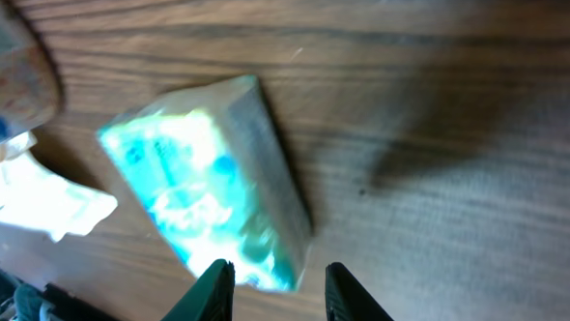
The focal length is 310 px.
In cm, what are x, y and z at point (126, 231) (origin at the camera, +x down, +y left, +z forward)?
(4.8, 10.8, 21.3)

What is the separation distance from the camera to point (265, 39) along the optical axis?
8.9 centimetres

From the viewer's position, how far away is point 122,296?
31.1cm

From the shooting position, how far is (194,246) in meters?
0.112

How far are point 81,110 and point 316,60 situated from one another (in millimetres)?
125

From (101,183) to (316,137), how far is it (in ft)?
0.483

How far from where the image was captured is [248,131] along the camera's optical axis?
0.311ft

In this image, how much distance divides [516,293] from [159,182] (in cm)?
12.2

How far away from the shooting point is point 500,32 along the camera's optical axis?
0.065 meters

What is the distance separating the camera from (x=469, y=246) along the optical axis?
0.098 metres

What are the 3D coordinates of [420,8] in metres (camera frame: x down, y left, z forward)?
(-0.034, -0.030, 0.069)

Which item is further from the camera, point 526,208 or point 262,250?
point 262,250

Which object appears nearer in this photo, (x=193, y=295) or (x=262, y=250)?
(x=193, y=295)

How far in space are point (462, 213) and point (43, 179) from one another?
7.83 inches

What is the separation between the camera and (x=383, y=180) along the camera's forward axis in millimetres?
99

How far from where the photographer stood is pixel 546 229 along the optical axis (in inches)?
3.31

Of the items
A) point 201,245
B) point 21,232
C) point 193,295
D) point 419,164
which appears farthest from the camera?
point 21,232

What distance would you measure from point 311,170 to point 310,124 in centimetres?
1.8

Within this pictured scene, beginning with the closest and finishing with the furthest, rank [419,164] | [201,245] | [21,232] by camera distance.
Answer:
[419,164] < [201,245] < [21,232]

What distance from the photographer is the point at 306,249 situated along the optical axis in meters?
0.124

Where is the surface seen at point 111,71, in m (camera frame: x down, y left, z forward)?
(-0.036, 0.069, 0.125)

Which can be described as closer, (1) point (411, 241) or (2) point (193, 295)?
(2) point (193, 295)

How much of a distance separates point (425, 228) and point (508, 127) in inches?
1.64
